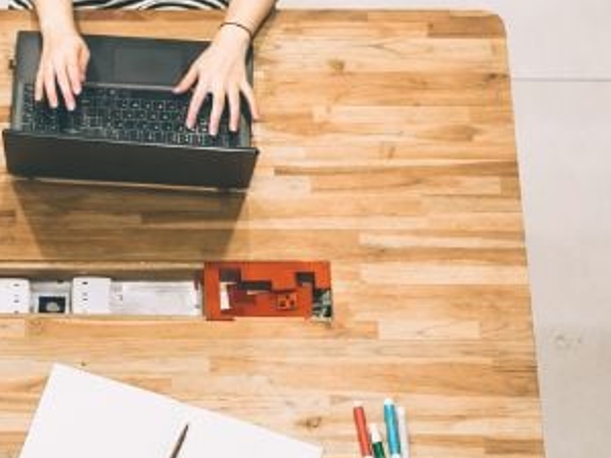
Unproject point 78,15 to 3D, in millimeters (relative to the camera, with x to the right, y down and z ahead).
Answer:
(-413, -388, 2540)

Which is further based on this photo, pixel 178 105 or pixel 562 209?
pixel 562 209

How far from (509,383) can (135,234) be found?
0.67 metres

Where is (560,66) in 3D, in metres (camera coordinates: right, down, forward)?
(0.65, -0.42, 3.68)

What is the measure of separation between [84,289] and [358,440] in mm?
519

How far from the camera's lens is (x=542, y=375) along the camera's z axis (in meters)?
3.42

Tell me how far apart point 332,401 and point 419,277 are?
265mm

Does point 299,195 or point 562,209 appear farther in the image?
point 562,209

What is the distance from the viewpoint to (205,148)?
2255 mm

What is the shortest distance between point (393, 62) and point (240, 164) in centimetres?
40

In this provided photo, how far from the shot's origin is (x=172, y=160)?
2306 millimetres

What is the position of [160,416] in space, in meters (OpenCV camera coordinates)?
(-0.24, 0.30, 2.30)

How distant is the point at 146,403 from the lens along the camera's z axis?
231 cm

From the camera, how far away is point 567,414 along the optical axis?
134 inches

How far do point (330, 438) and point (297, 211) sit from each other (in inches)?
15.3

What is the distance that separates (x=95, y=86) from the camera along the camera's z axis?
231 centimetres

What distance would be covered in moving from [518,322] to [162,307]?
23.5 inches

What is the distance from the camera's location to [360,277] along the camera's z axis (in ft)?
7.91

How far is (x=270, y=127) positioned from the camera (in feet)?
8.13

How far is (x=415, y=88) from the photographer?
2.54 m

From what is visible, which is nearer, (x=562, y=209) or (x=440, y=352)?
(x=440, y=352)
